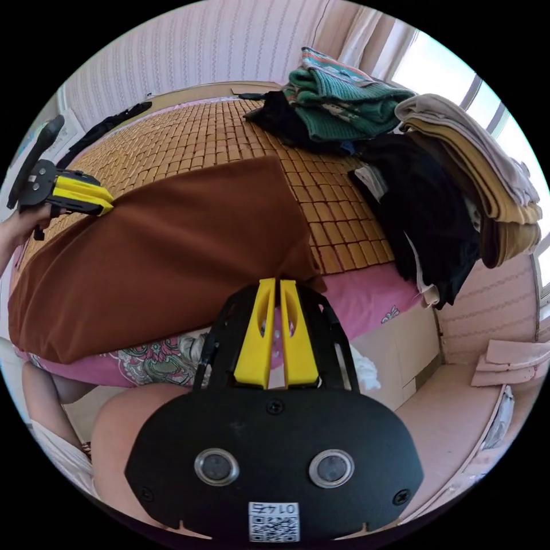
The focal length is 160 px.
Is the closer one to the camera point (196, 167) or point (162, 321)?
point (162, 321)

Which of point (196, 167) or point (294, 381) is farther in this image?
point (196, 167)

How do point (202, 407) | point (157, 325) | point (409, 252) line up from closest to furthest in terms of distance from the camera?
1. point (202, 407)
2. point (157, 325)
3. point (409, 252)

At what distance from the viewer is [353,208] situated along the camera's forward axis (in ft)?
0.83

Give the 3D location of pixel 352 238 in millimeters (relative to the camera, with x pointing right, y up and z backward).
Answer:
(122, 67, -232)

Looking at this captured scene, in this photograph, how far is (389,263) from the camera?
0.23 metres

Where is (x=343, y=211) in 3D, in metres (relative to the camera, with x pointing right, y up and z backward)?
(0.118, 0.121, -0.248)

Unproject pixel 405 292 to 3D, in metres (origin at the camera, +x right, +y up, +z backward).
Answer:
(0.224, -0.020, -0.220)

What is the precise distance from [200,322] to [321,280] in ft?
0.49

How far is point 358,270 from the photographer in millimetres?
220

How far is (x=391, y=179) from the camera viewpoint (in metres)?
0.20

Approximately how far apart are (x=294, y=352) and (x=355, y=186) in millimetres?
345

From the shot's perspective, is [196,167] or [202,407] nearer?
[202,407]

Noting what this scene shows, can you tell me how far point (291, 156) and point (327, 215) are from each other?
6.76 inches

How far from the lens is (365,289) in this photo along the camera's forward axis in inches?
8.39

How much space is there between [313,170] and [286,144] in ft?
0.37

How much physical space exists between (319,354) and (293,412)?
0.03m

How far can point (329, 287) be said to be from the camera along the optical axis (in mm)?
207

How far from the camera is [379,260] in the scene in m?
0.23

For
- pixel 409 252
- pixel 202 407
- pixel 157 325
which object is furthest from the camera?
pixel 409 252

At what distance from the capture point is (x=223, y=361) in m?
0.06

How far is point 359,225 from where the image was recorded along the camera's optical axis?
0.797 feet

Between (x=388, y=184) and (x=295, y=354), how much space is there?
31.4cm
